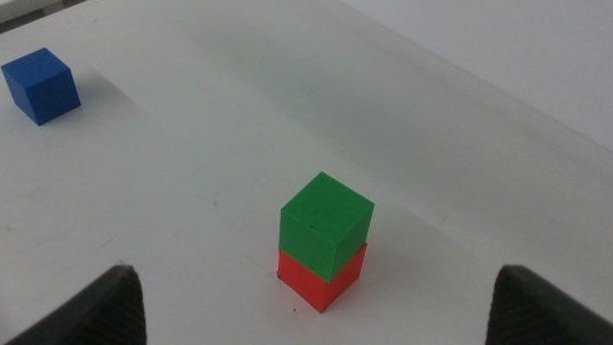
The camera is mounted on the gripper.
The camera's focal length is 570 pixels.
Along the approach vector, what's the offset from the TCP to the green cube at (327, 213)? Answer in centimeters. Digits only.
27.1
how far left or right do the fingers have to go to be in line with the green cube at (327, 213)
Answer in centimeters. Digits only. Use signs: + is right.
+2.2
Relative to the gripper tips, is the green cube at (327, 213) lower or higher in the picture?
higher
